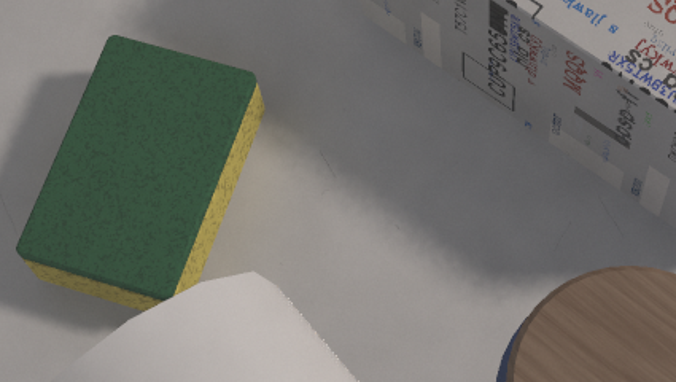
From the viewpoint of this photo, the spot at pixel (406, 335) is 57.6 cm away.
The distance from the camera to the sponge @ (142, 175) is 57.5 cm.
Measured from the camera, the spot at pixel (500, 346) is 57.1 cm away.
Of the spot at pixel (277, 193) and the spot at pixel (649, 8), the camera is closer to the spot at pixel (649, 8).
